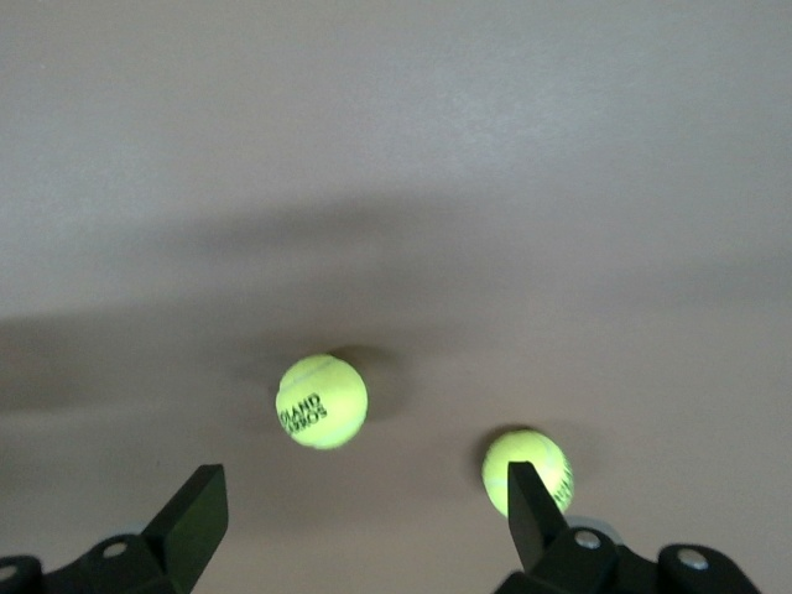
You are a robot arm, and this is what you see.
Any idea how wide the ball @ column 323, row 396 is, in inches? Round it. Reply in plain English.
Edge to edge, the ball @ column 323, row 396 spans 3 inches.
